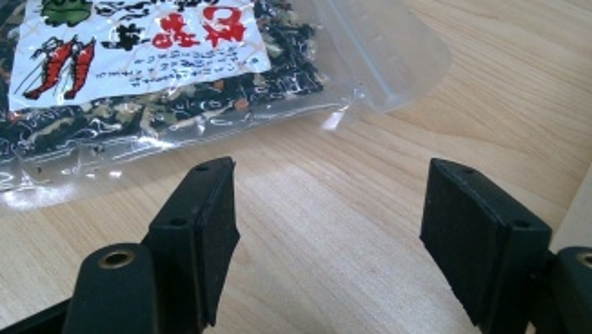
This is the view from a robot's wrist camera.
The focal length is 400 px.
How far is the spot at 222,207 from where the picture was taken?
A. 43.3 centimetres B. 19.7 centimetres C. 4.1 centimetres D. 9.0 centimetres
D
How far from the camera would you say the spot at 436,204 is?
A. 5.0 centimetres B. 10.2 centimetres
B
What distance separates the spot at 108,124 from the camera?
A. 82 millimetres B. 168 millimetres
B
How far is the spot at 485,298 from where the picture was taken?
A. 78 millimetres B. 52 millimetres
A
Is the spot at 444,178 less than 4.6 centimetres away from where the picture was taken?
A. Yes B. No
B
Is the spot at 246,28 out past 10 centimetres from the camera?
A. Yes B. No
A
